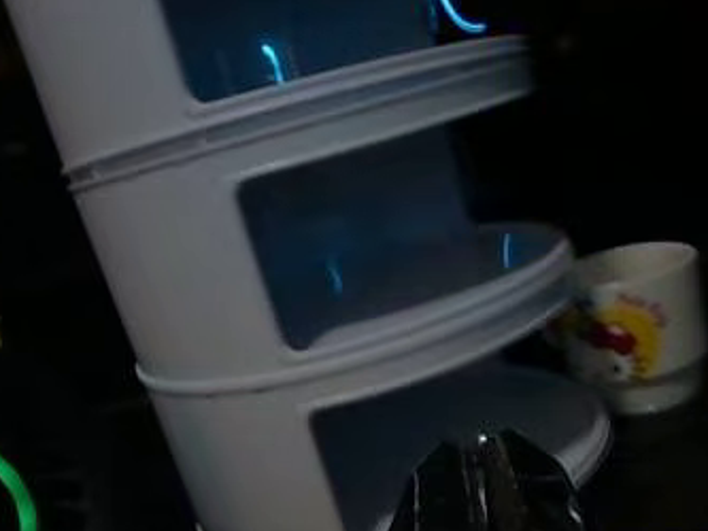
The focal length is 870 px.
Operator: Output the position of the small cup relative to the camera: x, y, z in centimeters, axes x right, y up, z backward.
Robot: (11.9, 0.7, -47.6)
